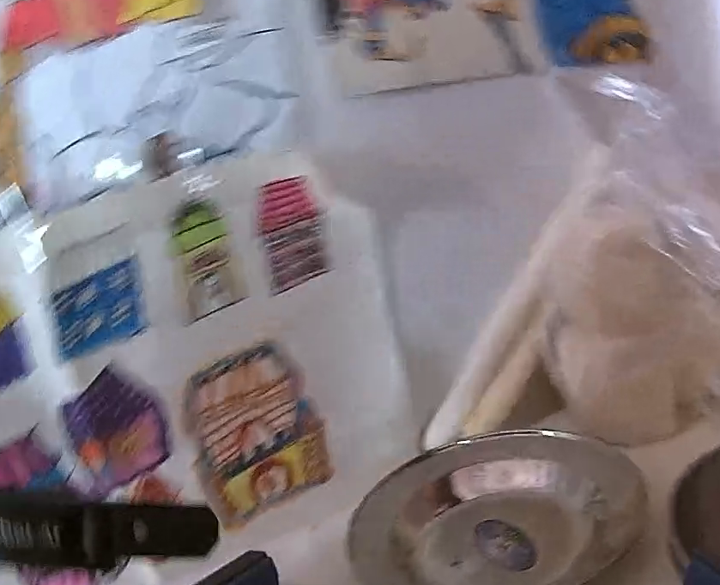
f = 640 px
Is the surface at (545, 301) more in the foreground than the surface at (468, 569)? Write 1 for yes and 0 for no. 0
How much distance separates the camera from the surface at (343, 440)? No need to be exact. roughly 16 inches
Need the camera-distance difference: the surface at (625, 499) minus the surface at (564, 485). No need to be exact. roughly -2 inches
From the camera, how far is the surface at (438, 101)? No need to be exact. roughly 15 inches
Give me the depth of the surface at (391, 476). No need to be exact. roughly 15 inches
